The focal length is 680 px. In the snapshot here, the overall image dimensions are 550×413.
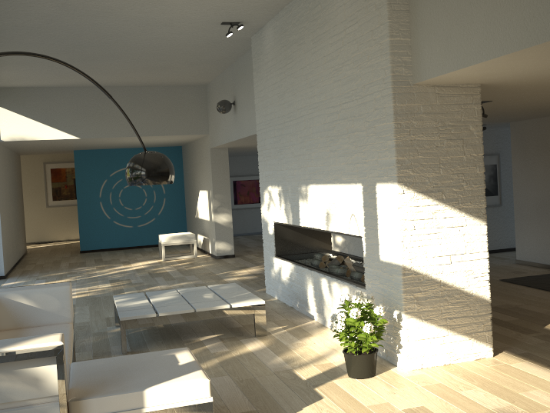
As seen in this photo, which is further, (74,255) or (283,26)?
(74,255)

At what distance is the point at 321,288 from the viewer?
245 inches

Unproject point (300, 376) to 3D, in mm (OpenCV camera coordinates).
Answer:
(179, 1167, 4694)

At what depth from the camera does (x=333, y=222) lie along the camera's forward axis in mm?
5801

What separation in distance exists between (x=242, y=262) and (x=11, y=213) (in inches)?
182

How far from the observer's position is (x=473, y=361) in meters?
4.76

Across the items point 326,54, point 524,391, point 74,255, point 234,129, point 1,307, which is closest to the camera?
point 524,391

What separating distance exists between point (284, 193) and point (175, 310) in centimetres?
194

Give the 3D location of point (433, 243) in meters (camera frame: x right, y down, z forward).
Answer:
(1.10, 0.26, 4.66)

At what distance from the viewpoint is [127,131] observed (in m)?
11.6

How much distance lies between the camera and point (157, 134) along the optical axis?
11.8 metres

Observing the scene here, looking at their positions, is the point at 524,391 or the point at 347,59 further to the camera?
the point at 347,59

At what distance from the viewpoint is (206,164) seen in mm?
12492

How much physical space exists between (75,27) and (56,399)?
490 centimetres

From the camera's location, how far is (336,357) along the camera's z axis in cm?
512

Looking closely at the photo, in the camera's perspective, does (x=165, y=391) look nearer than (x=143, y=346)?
Yes

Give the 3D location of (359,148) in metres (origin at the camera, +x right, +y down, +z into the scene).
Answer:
(0.65, -0.44, 5.15)

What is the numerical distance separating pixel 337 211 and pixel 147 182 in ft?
7.21

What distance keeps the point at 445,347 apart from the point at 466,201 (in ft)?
3.36

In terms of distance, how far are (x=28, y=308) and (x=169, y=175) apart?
1.92m

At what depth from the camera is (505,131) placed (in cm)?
1053

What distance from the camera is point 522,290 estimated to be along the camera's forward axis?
728 centimetres

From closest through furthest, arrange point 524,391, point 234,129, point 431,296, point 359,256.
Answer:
point 524,391, point 431,296, point 234,129, point 359,256
